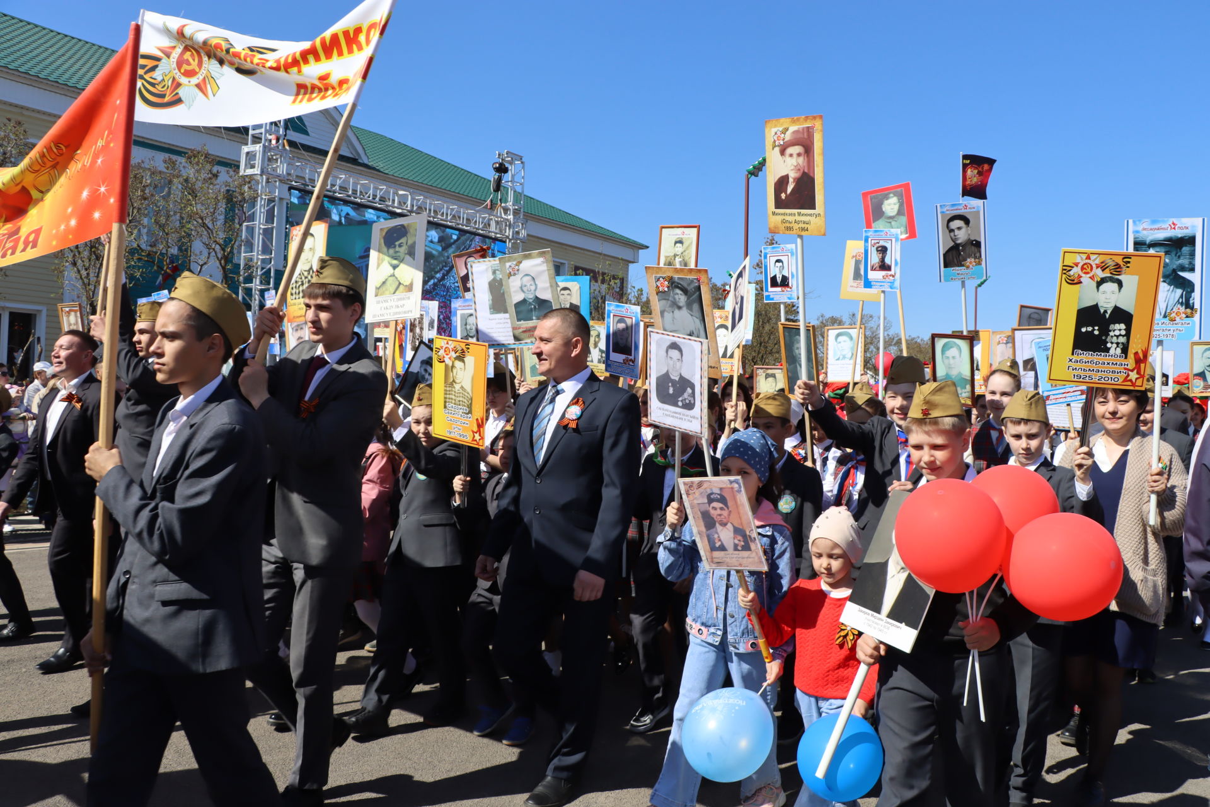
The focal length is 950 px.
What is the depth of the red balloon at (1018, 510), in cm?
319.7
